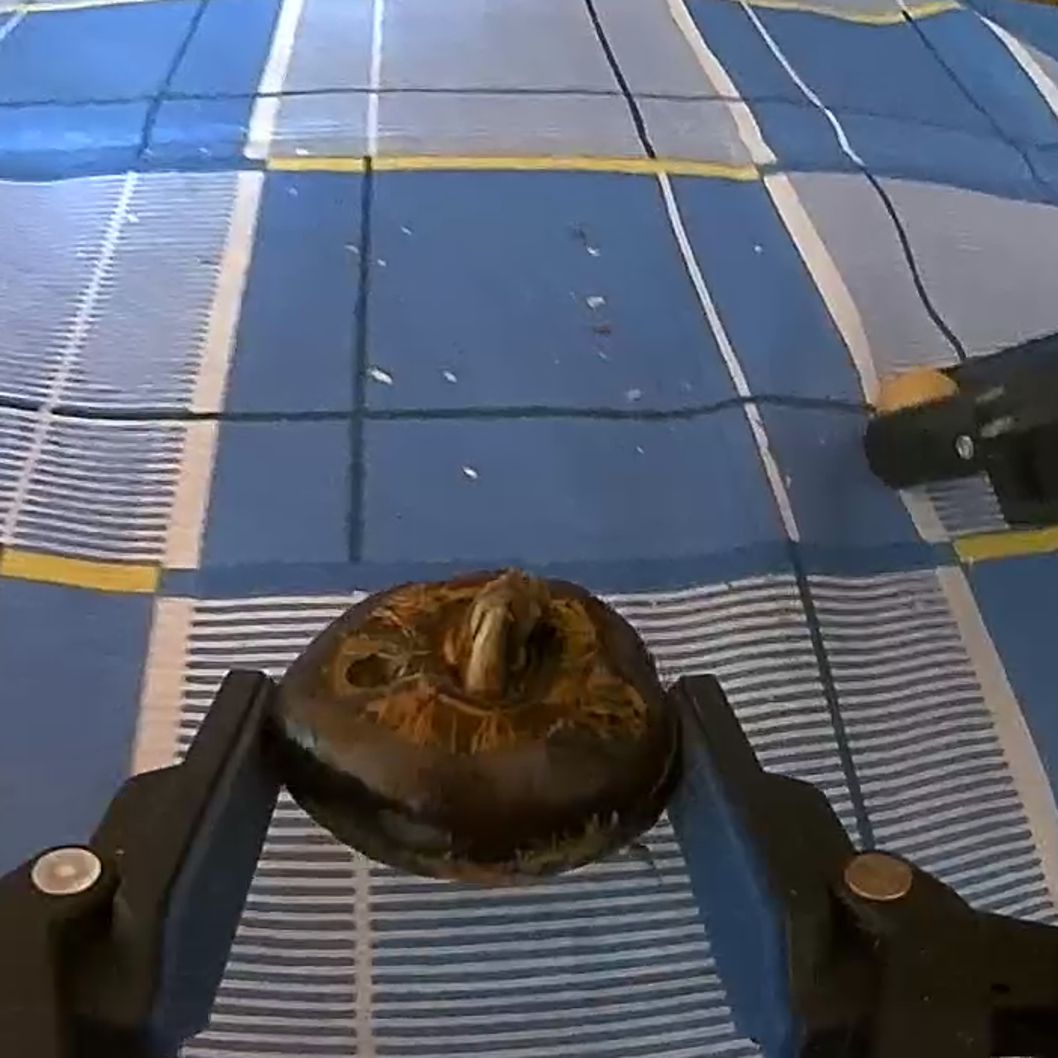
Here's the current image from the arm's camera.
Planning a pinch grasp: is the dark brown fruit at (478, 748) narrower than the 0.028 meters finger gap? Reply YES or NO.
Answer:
NO.
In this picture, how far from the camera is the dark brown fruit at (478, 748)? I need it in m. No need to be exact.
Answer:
The camera is 0.10 meters from the dark brown fruit at (478, 748).
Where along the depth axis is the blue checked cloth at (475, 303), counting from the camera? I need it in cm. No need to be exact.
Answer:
Maybe 25 centimeters.
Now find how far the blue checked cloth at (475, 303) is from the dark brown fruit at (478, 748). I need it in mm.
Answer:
Best guess: 167 millimeters.
